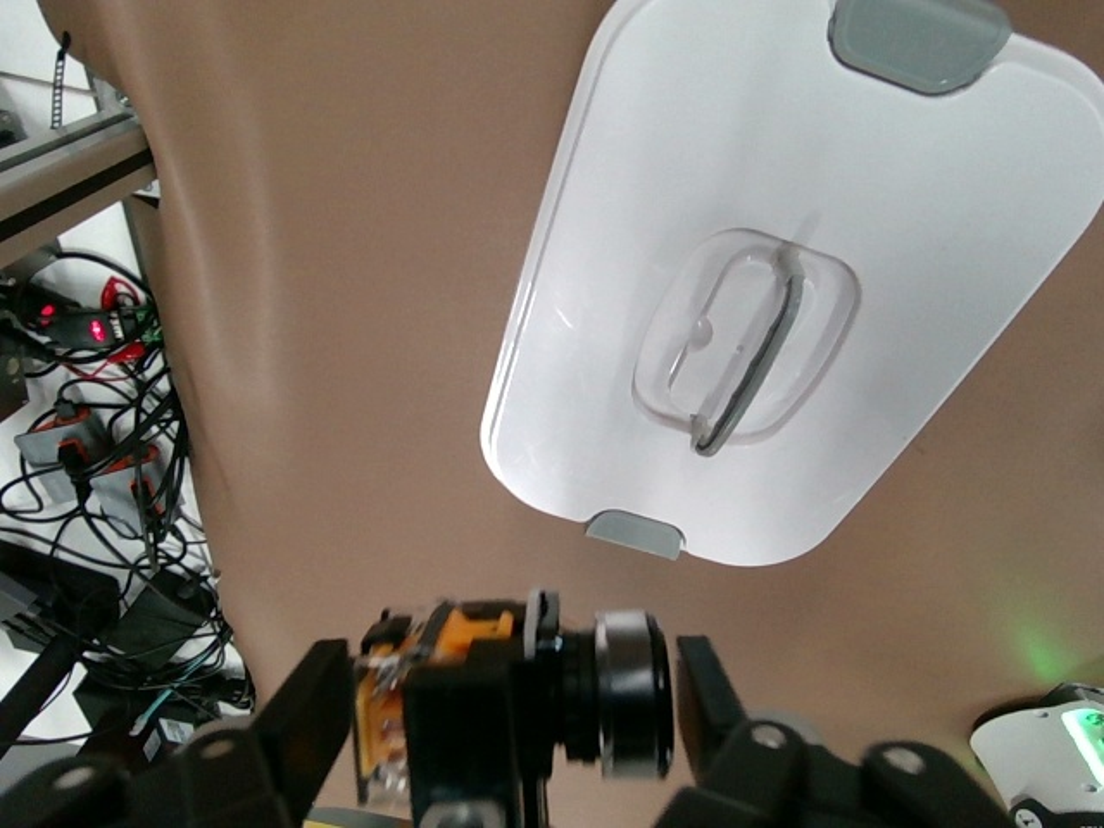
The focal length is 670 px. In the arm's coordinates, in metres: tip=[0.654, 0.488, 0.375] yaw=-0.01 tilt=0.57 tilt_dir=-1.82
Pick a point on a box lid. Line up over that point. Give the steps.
Box lid: at (604, 311)
Spot straight below the gripper: (594, 267)
Offset right in the picture ≈ 0.005 m
Offset up in the picture ≈ -0.024 m
Picture right, in the arm's axes = (cos(yaw), sin(yaw)) = (cos(-0.01), sin(-0.01)) = (1.000, -0.010)
Picture up, in the arm's axes = (-sin(yaw), cos(yaw)) = (0.010, 1.000)
Move = offset right · picture right + offset up · picture up = 0.005 · (1.000, -0.010) + (-0.024) · (0.010, 1.000) = (0.005, -0.024) m
New position = tip + move = (0.654, 0.488) + (0.005, -0.024) = (0.659, 0.464) m
Distance to move = √(0.005² + (-0.024)²) = 0.025 m
Lined up before moving (within 0.02 m)? 0.025 ≥ 0.02, so no
